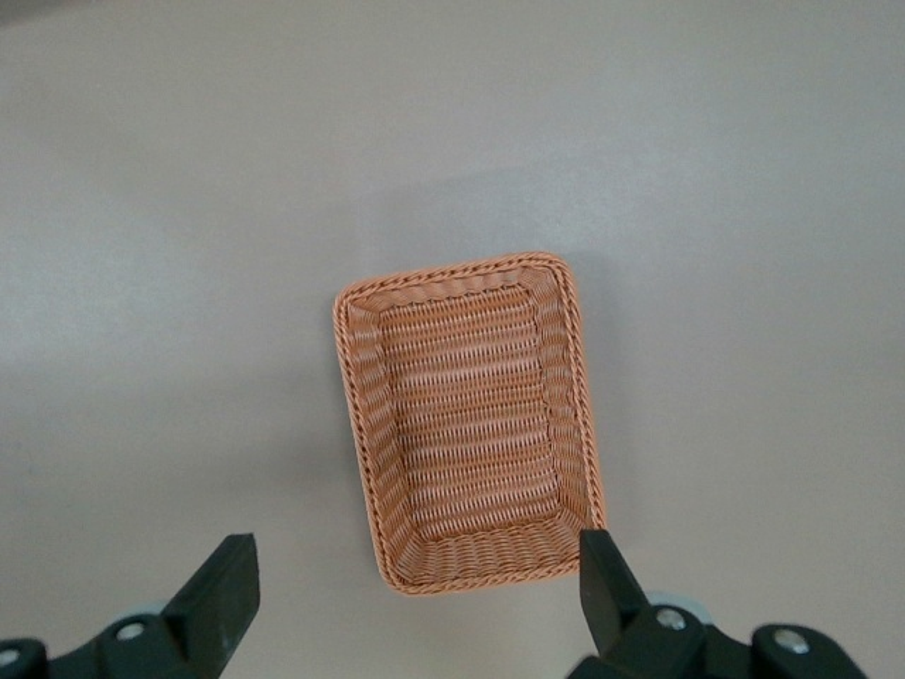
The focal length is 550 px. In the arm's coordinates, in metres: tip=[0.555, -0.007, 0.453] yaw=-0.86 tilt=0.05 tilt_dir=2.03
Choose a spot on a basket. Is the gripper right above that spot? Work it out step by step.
Basket: at (463, 357)
Where the gripper would land: (463, 354)
Gap right in the image: about 0.000 m
Gap up in the image: about -0.004 m
Image right, in the arm's axes = (cos(yaw), sin(yaw)) = (cos(-0.86), sin(-0.86)) = (0.652, -0.758)
Image up, in the arm's axes = (-sin(yaw), cos(yaw)) = (0.758, 0.652)
Move = gap right * image right + gap up * image up = 0.000 * (0.652, -0.758) + (-0.004) * (0.758, 0.652) = (-0.003, -0.003) m
Goal = tip + move = (0.555, -0.007) + (-0.003, -0.003) = (0.552, -0.010) m
Distance to move = sqrt((-0.003)^2 + (-0.003)^2) = 0.004 m
Lined up (within 0.02 m)? 0.004 < 0.02, so yes
